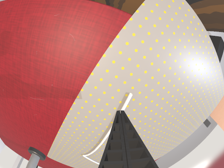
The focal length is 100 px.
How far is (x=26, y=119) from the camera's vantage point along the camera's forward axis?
0.608 ft

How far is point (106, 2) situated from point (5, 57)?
640mm

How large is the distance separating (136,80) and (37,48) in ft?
0.55

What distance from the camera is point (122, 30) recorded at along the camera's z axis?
0.12m

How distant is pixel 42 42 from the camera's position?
0.12 m

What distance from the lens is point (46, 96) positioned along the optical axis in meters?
0.16

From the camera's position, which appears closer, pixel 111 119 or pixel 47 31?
pixel 47 31

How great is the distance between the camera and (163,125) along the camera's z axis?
19.9 cm

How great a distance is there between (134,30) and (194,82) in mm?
159

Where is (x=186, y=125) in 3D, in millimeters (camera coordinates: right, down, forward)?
(217, 119, 211)

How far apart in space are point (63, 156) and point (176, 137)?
15.47 inches

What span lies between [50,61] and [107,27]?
10.1 centimetres

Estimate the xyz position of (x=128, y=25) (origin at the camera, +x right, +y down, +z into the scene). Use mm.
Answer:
(23, -80, 117)

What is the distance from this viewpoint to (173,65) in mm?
141

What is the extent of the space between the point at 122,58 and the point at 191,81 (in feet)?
0.50

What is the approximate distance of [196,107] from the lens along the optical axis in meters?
0.18

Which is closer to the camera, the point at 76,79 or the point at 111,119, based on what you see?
the point at 76,79

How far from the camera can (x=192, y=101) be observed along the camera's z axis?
0.575ft

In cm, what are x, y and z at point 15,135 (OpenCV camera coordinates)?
(-41.9, 22.6, 23.4)

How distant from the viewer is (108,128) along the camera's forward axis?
0.19 m
